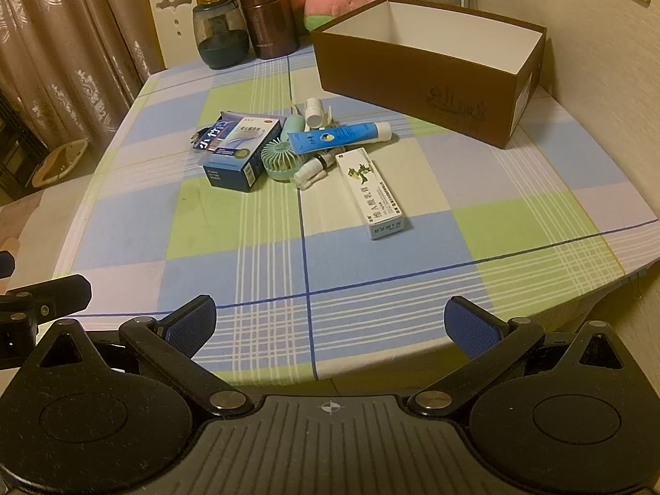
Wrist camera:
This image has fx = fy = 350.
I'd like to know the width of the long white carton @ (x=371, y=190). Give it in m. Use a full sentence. Side to side, the width of the long white carton @ (x=371, y=190) is about 0.041 metres.
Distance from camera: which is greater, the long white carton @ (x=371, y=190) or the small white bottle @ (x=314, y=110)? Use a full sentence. In this photo, of the long white carton @ (x=371, y=190) and the small white bottle @ (x=314, y=110), the more distant one is the small white bottle.
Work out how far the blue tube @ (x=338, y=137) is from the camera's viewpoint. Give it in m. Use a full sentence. Along the camera's viewing axis, the blue tube @ (x=338, y=137) is 0.460 metres out.
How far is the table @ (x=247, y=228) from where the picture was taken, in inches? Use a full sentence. Measured from the camera, the table @ (x=247, y=228) is 16.4 inches away.
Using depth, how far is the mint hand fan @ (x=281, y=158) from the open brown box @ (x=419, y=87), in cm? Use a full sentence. A straight line from the mint hand fan @ (x=281, y=158) to the open brown box @ (x=419, y=87) would be 22.2 centimetres long.
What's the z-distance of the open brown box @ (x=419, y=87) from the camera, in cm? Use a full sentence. The distance between the lens and the open brown box @ (x=419, y=87) is 47.0 centimetres.
